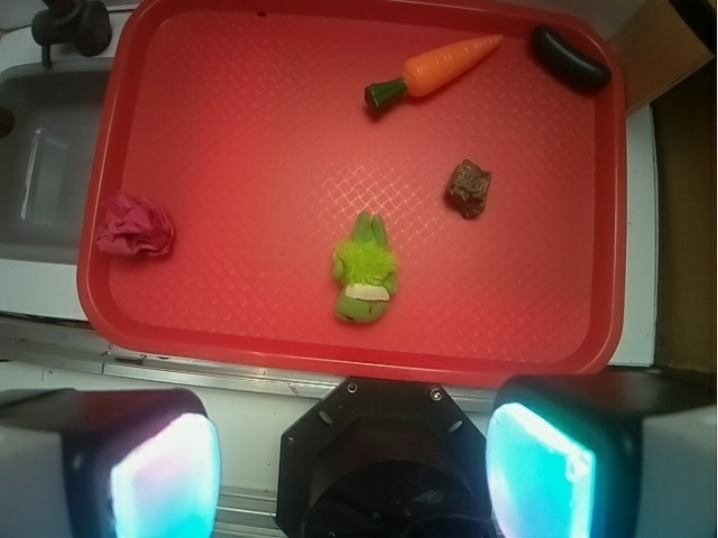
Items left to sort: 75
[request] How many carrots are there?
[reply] Just one.
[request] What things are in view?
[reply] I can see a red tray holding a carrot, a dark elongated object, a brown lump, a crumpled pink item and a green fuzzy toy, with a grey sink beside it.
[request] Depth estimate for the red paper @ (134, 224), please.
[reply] 25.7 cm
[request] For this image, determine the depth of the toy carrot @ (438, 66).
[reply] 27.4 cm
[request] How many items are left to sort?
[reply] There are 75 items left to sort.
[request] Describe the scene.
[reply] A red tray with a textured base sits next to a grey sink, with a few small items spread out on it. A fuzzy green toy lies near the middle, a crumpled pink item is at the left, and a carrot, a brown lump and a dark elongated object are towards the right. Parts of the gripper, with glowing bluish lights, show along the bottom edge.
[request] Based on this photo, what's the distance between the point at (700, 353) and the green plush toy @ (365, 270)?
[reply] 25.5 cm
